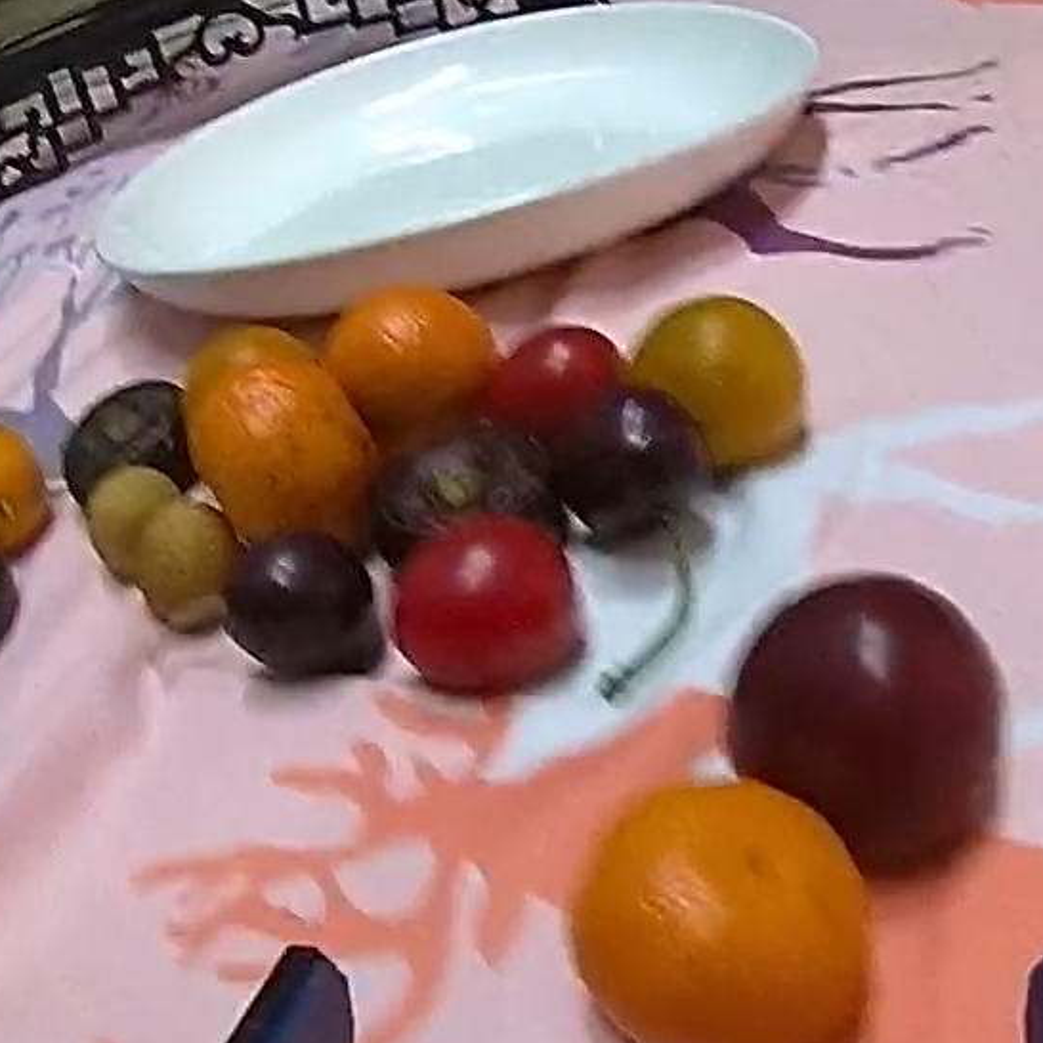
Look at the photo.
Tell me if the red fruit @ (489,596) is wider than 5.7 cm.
nope
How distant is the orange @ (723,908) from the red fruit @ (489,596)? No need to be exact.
About 8 cm.
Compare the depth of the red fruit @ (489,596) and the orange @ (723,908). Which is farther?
The more distant is the red fruit.
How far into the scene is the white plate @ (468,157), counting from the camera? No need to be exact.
That's 42 cm.
